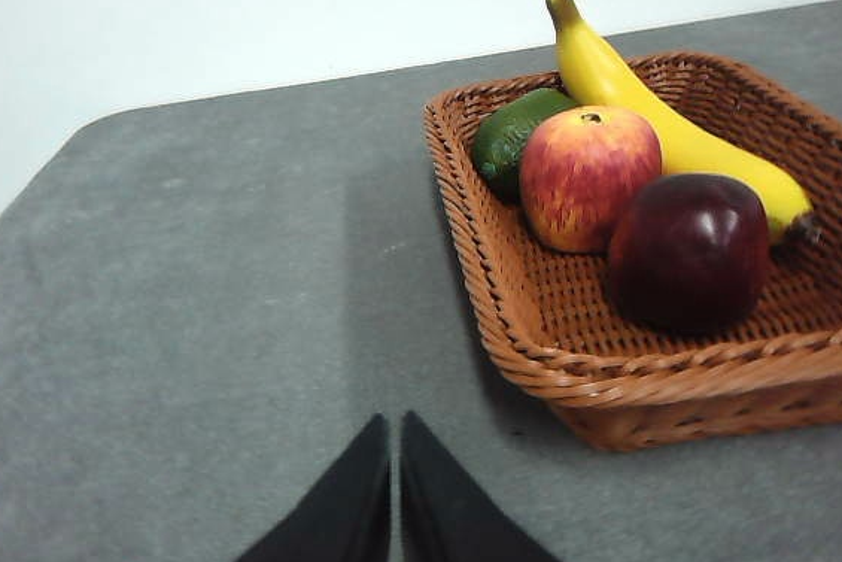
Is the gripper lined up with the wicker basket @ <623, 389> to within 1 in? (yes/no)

no

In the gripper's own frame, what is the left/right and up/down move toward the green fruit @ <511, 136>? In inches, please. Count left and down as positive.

(-2.5, -0.3)

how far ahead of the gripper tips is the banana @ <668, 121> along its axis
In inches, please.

10.6

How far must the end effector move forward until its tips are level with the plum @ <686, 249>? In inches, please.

6.0

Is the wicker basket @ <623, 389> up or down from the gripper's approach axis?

down

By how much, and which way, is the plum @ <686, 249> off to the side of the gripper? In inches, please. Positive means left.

-4.5

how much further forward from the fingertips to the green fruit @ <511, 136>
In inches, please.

11.0

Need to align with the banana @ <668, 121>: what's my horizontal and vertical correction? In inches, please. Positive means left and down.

(-5.8, -0.7)

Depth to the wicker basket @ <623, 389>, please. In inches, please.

8.0

